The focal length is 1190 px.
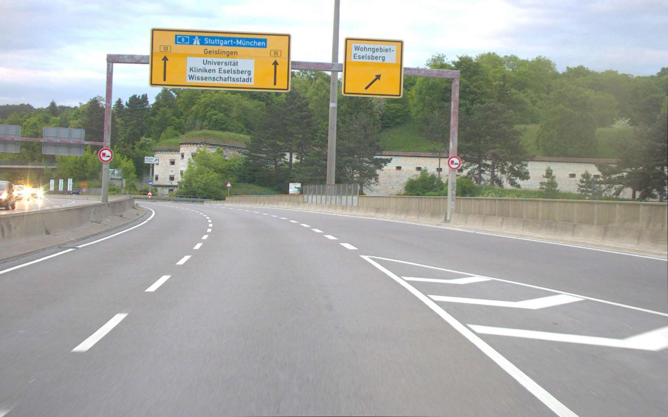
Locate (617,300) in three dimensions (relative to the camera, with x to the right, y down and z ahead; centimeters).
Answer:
(387, 129, 1616)

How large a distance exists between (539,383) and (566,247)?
69.5ft

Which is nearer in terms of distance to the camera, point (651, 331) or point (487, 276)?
point (651, 331)

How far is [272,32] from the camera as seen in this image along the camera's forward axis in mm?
49072

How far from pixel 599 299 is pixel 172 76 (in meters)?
34.6

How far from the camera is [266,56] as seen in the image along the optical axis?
4905 centimetres

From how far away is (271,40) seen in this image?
49078 millimetres

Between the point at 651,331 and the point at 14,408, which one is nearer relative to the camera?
the point at 14,408

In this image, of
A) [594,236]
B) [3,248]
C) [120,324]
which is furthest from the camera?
[594,236]

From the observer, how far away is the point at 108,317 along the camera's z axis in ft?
44.8

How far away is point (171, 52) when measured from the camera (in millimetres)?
48741

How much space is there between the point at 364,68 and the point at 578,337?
37969 mm

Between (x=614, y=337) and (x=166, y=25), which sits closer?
(x=614, y=337)

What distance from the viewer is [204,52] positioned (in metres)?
48.8

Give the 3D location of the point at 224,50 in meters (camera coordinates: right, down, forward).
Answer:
(-4.38, -6.27, 48.91)

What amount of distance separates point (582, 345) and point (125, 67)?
39.3 metres

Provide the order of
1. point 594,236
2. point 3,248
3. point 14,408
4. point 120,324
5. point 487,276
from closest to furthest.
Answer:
point 14,408 < point 120,324 < point 487,276 < point 3,248 < point 594,236

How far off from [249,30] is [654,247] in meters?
26.6

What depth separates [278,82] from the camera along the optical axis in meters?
49.1

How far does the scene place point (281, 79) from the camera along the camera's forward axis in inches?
1934

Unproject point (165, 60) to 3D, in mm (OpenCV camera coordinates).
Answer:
(-6811, -5833, 48704)

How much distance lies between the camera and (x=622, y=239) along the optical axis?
1237 inches

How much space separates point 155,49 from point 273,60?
481 cm
